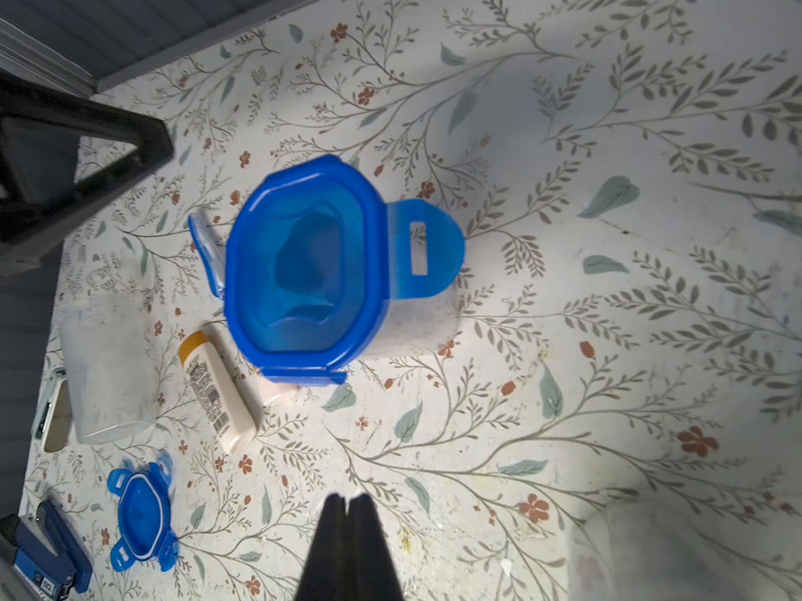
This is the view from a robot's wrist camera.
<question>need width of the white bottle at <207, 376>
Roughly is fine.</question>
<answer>4 centimetres</answer>
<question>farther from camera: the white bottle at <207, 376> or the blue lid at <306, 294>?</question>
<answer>the white bottle</answer>
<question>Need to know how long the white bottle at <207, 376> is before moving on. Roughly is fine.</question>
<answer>12 centimetres</answer>
